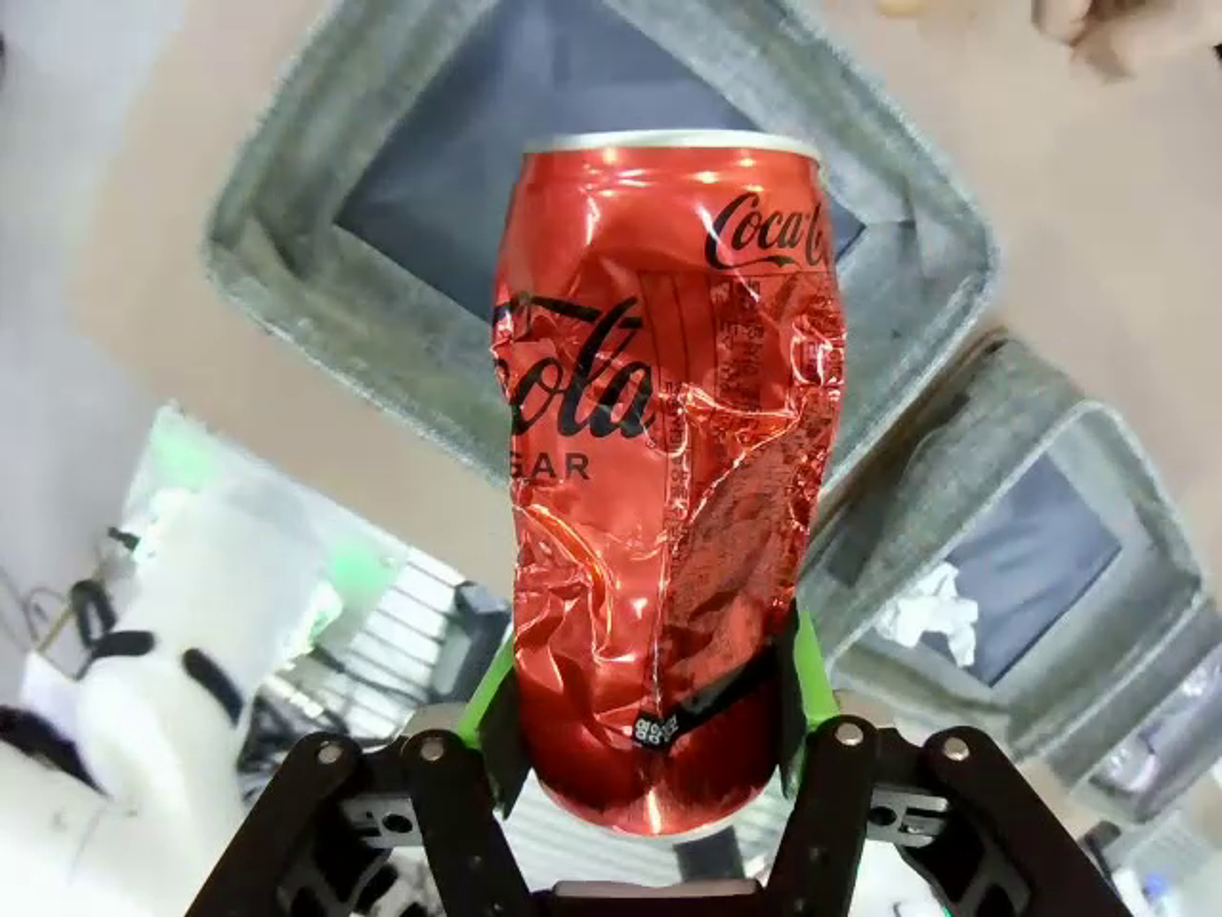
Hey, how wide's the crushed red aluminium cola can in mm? 51 millimetres
